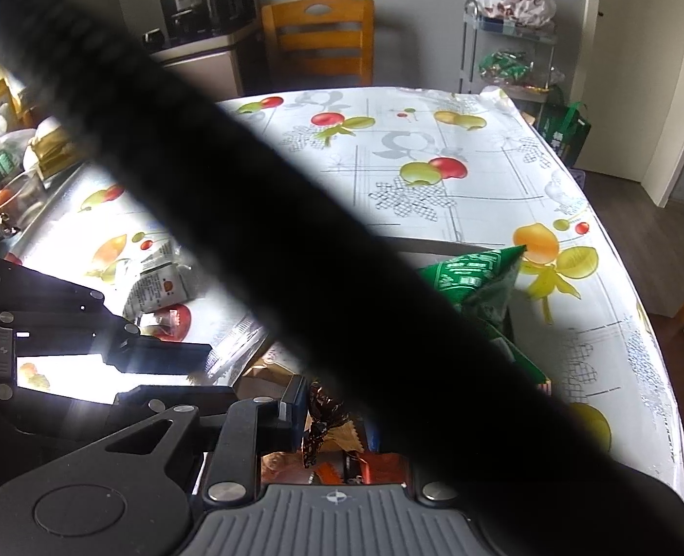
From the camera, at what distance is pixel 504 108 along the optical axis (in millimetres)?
550

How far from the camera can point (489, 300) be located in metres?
0.220

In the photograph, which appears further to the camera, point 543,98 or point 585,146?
point 585,146

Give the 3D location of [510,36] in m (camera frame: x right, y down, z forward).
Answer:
(0.662, -0.957, 1.077)

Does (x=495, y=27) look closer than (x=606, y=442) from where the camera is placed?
No

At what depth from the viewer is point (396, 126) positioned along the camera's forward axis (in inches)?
21.23

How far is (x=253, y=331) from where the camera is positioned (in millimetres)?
173

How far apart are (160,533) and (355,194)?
0.411m

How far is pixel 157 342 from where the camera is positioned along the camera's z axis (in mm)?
154

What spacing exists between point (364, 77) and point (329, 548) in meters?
1.508

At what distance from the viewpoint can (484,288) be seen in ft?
0.711

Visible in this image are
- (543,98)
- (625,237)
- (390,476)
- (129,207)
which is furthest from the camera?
(625,237)

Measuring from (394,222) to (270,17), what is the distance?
1.274 meters

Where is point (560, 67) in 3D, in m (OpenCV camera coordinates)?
(0.963, -0.944, 1.189)

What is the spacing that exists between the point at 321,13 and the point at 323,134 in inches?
40.25

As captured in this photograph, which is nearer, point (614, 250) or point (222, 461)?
point (222, 461)

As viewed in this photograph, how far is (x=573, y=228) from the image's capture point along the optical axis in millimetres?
343

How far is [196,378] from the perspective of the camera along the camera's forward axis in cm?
17.3

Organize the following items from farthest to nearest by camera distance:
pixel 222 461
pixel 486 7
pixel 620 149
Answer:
pixel 620 149, pixel 486 7, pixel 222 461

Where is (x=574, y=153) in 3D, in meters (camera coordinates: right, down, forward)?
(1.057, -0.583, 1.338)

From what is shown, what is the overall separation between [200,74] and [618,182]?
233.9cm

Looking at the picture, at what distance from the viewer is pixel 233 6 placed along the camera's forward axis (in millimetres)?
1057

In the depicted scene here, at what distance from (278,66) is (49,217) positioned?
115.9 cm
